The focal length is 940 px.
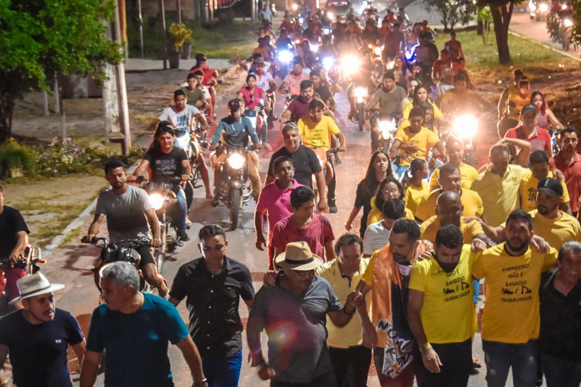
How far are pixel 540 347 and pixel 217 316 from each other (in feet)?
7.09

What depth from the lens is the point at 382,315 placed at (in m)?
6.24

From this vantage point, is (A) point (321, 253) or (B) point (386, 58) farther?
(B) point (386, 58)

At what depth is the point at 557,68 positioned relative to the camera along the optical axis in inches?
1284

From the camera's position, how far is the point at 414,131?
1186cm

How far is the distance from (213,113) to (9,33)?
7.53 m

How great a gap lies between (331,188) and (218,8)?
51.1m

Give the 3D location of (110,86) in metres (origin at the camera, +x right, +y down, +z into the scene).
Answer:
(-3.66, -2.17, 19.54)

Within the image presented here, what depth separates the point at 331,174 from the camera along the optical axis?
42.7ft

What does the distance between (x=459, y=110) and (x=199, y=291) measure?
1024 centimetres

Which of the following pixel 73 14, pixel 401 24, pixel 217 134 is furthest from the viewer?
pixel 401 24

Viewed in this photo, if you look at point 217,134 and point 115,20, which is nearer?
point 217,134

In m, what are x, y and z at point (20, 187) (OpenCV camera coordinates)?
(-4.66, -0.09, 16.64)

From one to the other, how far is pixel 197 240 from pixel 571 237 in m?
6.56

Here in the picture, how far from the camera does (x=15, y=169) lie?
17.5 meters

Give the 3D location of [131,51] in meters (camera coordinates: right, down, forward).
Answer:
(-6.66, -5.97, 40.39)

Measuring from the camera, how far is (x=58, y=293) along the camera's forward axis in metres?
10.8

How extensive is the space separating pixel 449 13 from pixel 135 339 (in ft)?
158

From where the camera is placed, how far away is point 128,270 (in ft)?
18.2

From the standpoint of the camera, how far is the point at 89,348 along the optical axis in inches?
223

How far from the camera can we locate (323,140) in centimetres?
1294

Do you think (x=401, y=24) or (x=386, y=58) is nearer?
(x=386, y=58)

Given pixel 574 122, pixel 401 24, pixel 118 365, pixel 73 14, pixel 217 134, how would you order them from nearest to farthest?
1. pixel 118 365
2. pixel 217 134
3. pixel 73 14
4. pixel 574 122
5. pixel 401 24
